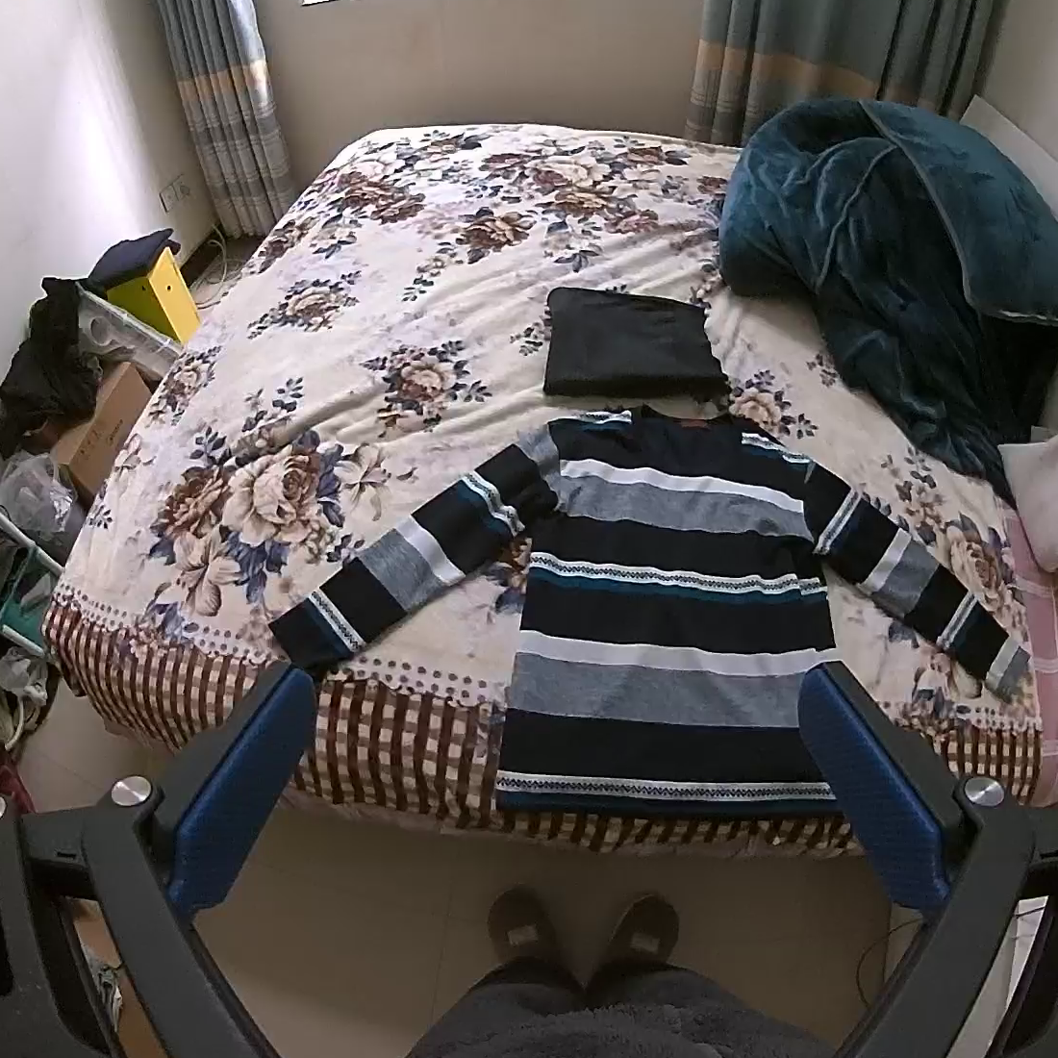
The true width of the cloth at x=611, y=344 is 10.0 in.
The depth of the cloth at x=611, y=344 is 35.8 in.
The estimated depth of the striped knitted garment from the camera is 25.9 in.
